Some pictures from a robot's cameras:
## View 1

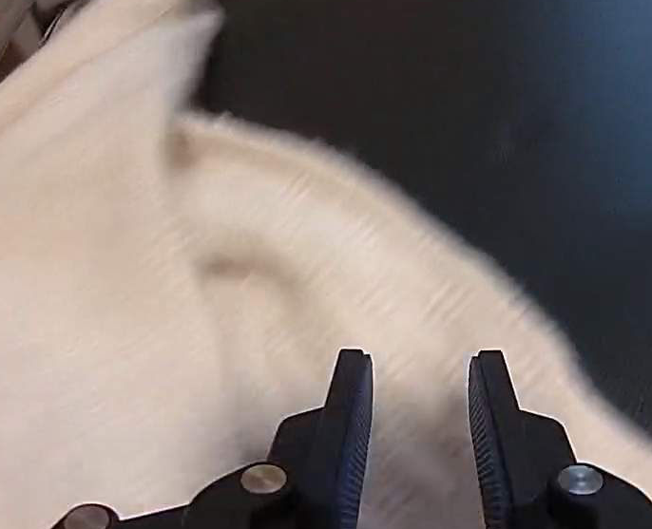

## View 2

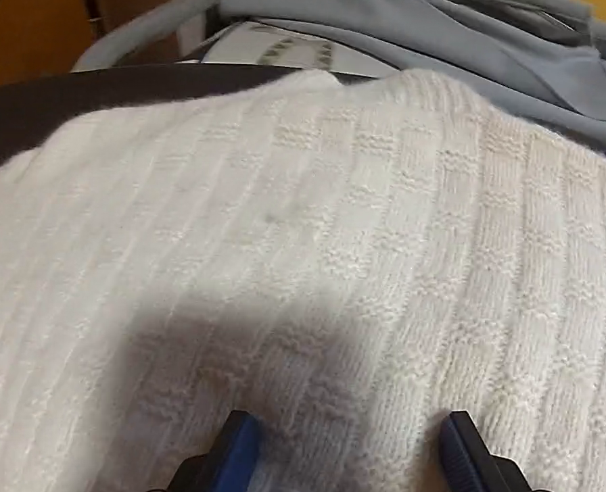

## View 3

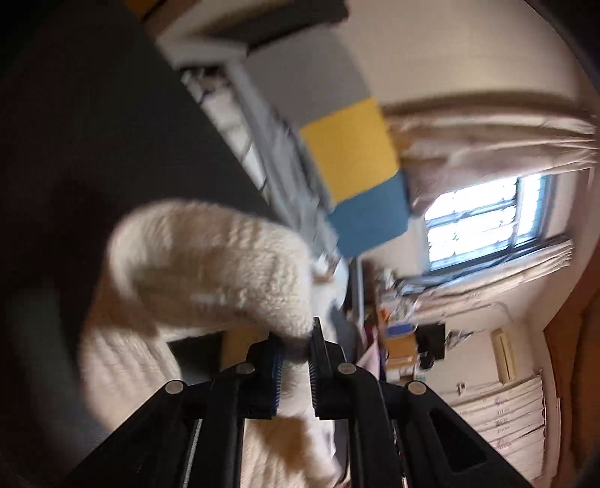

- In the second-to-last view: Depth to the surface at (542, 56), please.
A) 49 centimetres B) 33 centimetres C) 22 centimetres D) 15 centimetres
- A
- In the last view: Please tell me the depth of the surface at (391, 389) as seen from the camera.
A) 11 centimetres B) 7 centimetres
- B
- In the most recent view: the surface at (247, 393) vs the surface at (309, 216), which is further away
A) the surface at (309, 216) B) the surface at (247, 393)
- A
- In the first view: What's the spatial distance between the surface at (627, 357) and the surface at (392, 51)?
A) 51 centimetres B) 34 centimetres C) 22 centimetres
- C
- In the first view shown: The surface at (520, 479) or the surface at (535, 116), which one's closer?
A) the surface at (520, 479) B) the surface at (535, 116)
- A
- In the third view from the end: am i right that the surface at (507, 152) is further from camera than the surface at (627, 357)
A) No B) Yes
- B
